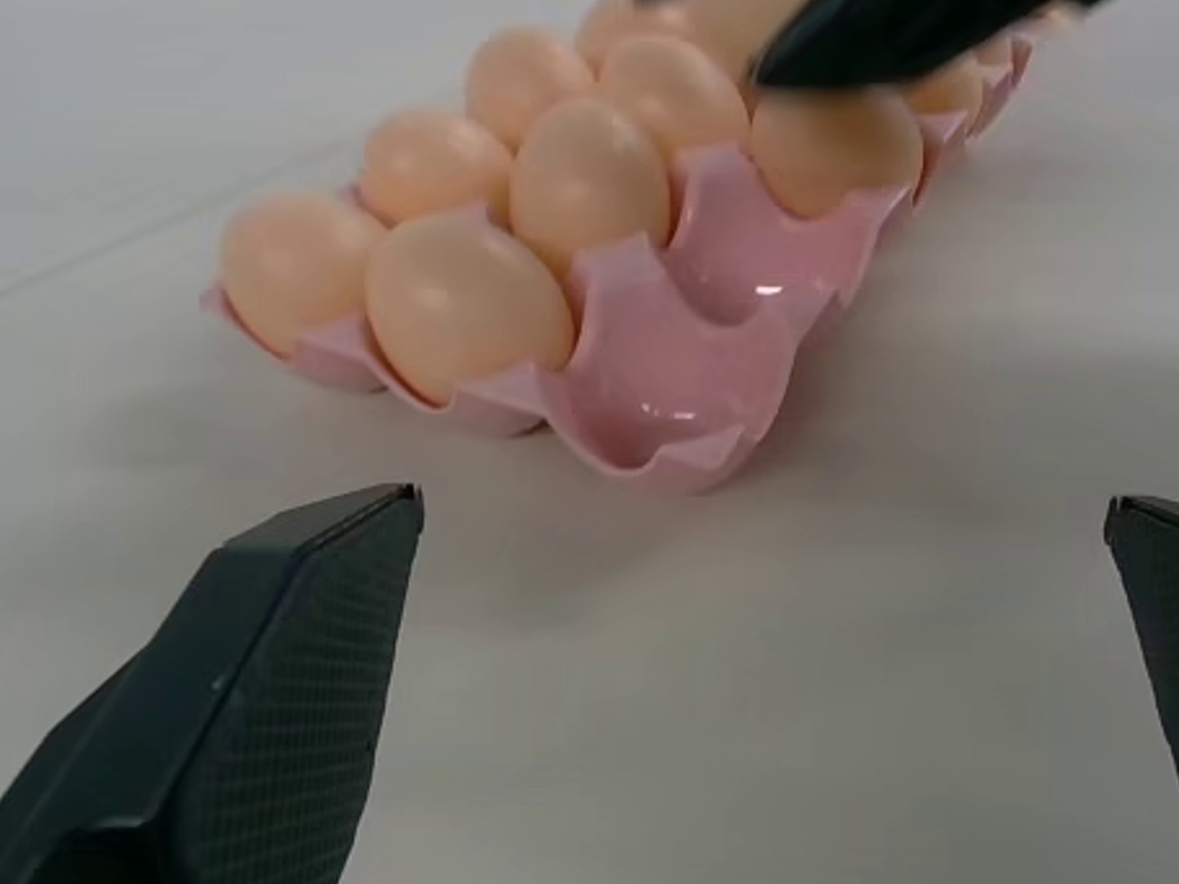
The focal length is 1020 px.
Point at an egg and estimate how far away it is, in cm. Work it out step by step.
Pixel: (469, 306)
Endpoints: (371, 329), (551, 275)
Span in the image = √((551 - 371)² + (329 - 275)²) = 188 px
True span ≈ 3.8 cm
Depth = focal length × true span / span in the image = 1020 × 3.8 / 188 = 20.6 cm
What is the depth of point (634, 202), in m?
0.20
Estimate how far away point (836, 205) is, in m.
0.21
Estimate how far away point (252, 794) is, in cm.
6.5
